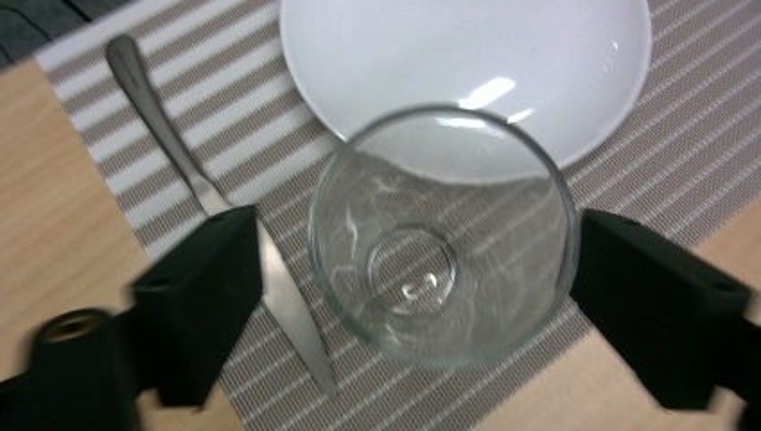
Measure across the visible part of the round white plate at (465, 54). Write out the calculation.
Physical size ≈ 18.2 cm
Edge pixels: (295, 83), (641, 83)
Apparent size = 641 - 295 = 346 px
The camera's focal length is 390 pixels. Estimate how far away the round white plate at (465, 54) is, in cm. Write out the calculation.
Depth = focal length · physical size / apparent size = 390 · 18.2 / 346 = 20.5 cm
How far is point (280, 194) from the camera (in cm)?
20.7
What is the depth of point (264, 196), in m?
0.207
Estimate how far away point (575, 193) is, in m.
0.205
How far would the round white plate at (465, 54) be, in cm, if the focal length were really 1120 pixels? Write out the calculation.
Depth = focal length · physical size / apparent size = 1120 · 18.2 / 346 = 58.9 cm
